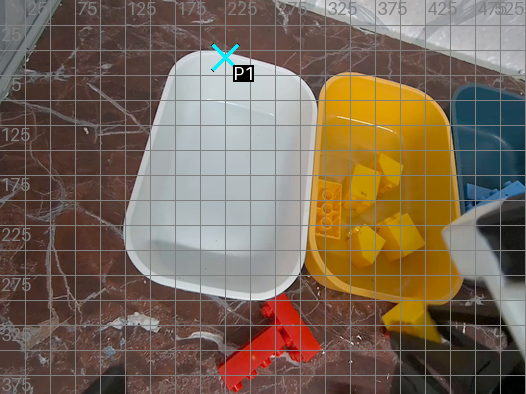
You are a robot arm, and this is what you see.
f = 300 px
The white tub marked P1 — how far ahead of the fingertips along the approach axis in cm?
31.8 cm
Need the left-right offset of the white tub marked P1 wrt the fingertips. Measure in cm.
left 3.2 cm
